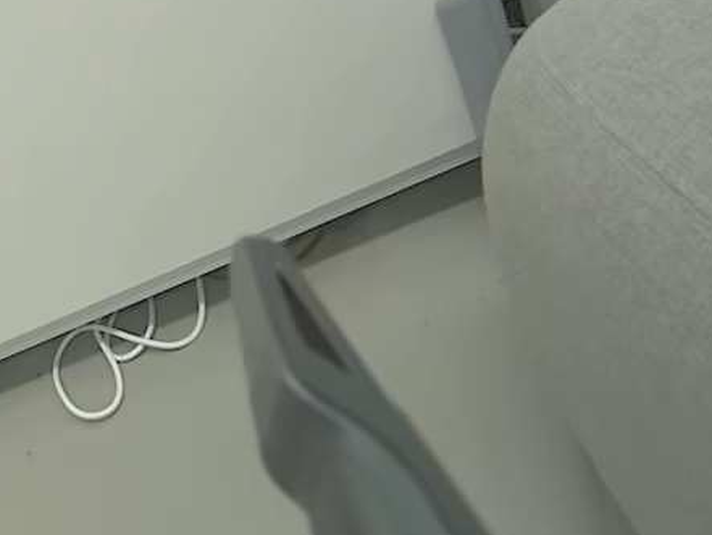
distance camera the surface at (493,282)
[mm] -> 802 mm
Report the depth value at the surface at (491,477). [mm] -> 657 mm
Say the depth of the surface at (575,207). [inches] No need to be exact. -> 15 in
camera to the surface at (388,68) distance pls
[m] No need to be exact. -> 0.76 m
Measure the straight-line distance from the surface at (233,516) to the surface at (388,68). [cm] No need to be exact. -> 42 cm
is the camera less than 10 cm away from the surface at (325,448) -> Yes
